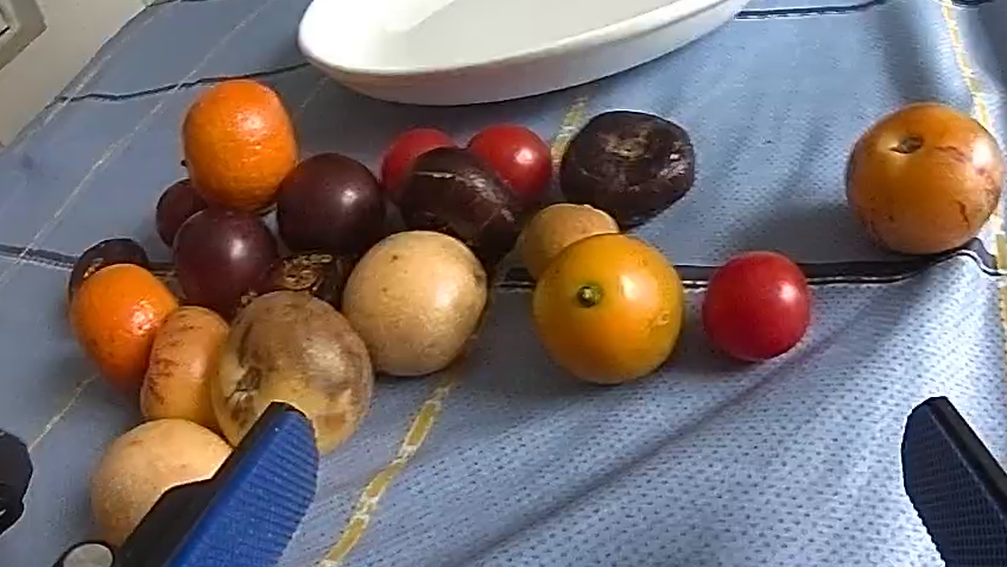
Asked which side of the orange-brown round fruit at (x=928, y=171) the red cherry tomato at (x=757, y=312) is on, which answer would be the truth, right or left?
left

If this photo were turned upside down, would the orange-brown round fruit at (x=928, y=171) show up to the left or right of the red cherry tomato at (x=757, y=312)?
left

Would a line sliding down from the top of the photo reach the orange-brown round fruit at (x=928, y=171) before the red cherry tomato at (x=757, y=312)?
yes

